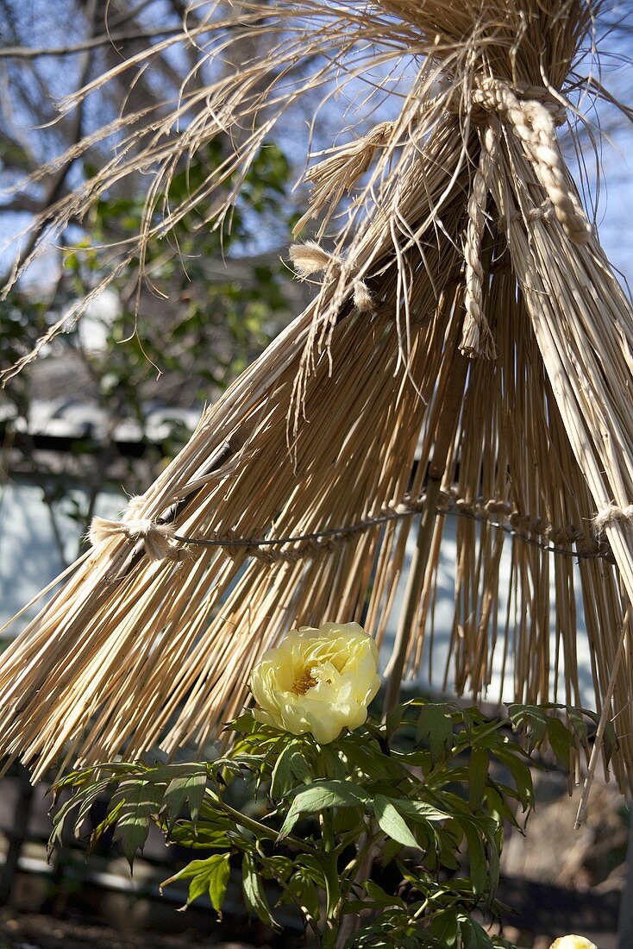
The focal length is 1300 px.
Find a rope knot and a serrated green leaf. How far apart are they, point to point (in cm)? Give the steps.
Rope knot: pixel (539, 144), depth ≈ 139.9 cm
Serrated green leaf: pixel (322, 801), depth ≈ 122.3 cm
Offset across the image ≈ 70.4 cm
Depth offset = 139.9 - 122.3 = 17.6 cm
Total distance = √(offset across the image² + depth offset²) = √(70.4² + 17.6²) = 72.6 cm
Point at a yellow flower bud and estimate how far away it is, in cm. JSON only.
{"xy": [317, 681], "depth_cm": 137.5}
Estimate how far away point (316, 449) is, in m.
1.627
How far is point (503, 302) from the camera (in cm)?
167.0
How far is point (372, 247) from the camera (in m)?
1.454
